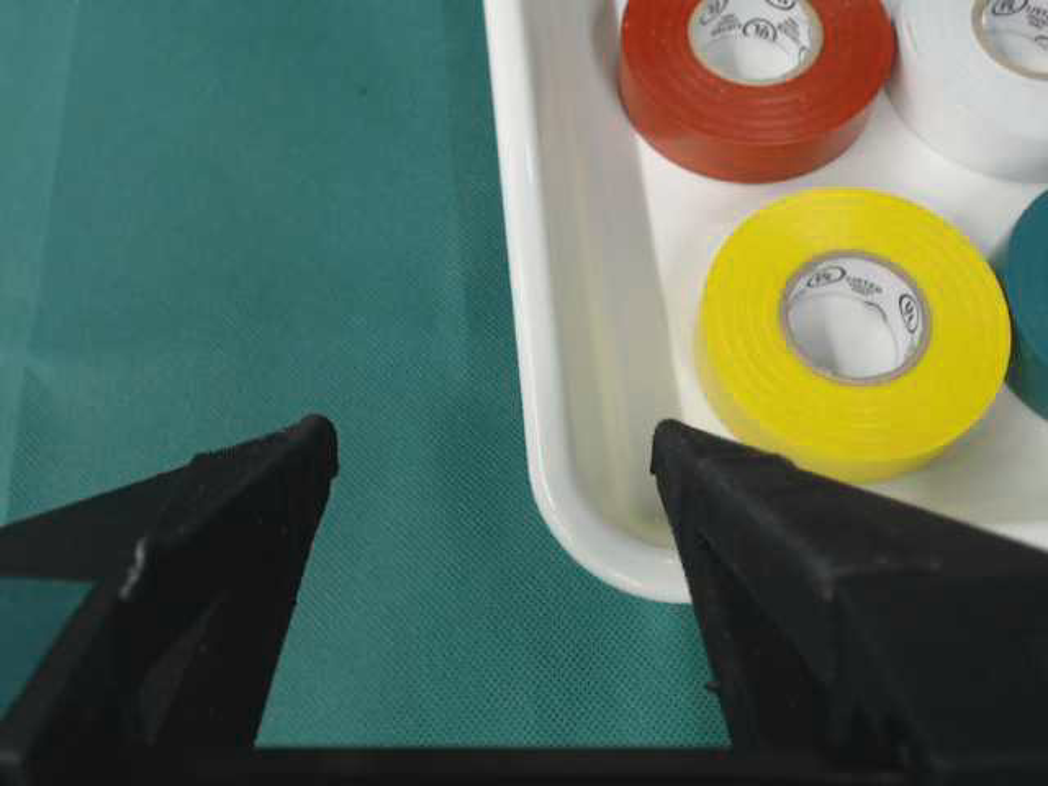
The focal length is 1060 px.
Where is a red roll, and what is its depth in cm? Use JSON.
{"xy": [729, 130], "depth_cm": 28.8}
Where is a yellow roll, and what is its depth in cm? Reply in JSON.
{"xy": [845, 429], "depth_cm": 25.2}
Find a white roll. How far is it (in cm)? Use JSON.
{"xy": [970, 81], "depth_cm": 29.0}
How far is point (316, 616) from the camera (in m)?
0.260
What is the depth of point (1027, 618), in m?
0.082
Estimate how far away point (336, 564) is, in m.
0.265
